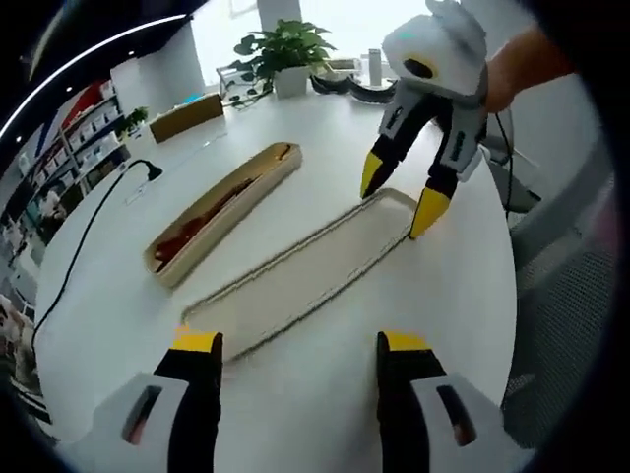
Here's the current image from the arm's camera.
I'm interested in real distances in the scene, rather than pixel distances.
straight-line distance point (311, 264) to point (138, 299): 7.1in
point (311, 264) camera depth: 6.3in
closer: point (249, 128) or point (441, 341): point (441, 341)
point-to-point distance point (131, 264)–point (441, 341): 12.4in
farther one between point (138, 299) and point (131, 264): point (131, 264)
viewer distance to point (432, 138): 12.3in
